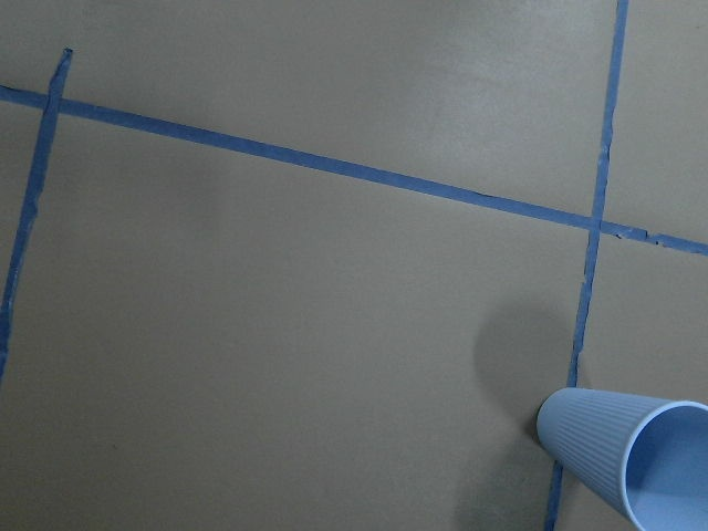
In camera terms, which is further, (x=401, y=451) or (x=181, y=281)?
(x=401, y=451)

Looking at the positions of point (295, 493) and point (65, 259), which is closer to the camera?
point (65, 259)

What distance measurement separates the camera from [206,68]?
0.351m

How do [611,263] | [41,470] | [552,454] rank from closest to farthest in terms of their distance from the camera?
[41,470] → [552,454] → [611,263]

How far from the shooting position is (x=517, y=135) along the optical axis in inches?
15.58

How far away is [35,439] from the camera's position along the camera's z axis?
0.324 m

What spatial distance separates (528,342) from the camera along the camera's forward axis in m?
0.393

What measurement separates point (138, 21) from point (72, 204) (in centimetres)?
13.0

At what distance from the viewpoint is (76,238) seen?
0.332 metres

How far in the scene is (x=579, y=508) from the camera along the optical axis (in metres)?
0.398

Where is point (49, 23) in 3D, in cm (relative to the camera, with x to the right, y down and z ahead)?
(-19.8, -15.9, 33.2)

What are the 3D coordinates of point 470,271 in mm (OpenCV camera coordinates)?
(87, 2, 385)

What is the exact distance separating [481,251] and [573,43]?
0.184 m

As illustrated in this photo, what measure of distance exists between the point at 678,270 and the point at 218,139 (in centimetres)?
37.6

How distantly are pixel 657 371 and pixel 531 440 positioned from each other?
0.122 meters

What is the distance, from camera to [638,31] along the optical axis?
42.0 cm

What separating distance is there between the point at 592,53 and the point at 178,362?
0.392m

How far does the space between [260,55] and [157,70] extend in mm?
70

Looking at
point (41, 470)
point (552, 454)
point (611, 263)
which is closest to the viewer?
point (41, 470)

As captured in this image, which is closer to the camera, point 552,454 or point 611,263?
point 552,454

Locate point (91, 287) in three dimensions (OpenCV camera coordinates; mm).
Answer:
(-170, 12, 333)

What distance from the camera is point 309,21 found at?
0.366 m

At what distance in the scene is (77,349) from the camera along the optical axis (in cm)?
33.1
